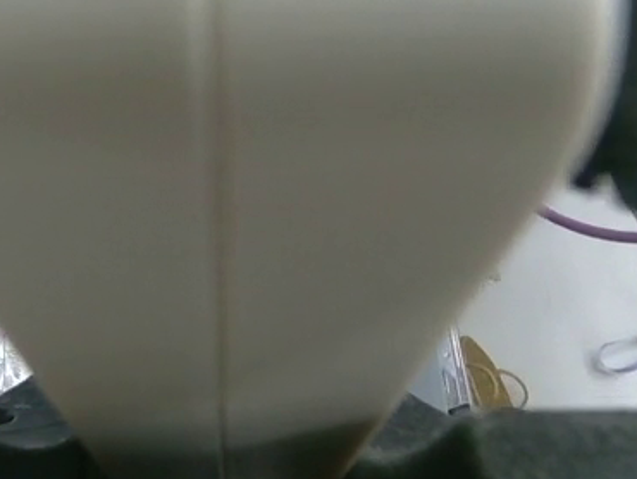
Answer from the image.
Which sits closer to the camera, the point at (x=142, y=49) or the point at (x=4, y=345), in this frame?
point at (x=142, y=49)

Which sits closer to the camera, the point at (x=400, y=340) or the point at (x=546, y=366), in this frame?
point at (x=400, y=340)

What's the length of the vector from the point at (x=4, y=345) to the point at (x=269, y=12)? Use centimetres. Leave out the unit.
37

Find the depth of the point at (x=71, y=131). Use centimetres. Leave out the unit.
4

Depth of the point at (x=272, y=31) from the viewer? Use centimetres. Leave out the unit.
4

